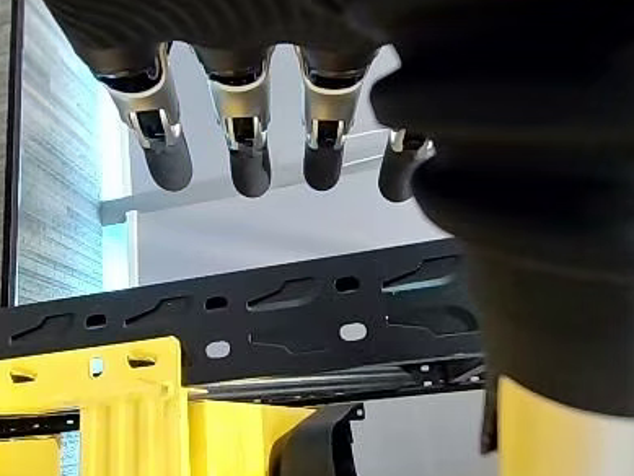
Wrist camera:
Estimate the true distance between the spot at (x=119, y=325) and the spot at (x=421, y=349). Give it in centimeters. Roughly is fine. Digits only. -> 13
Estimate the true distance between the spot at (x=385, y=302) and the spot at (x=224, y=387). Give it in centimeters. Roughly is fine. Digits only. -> 7
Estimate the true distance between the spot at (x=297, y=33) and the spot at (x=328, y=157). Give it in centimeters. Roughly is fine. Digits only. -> 10
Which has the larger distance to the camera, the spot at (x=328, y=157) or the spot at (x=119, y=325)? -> spot at (x=119, y=325)
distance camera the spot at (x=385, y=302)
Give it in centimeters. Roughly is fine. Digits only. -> 20
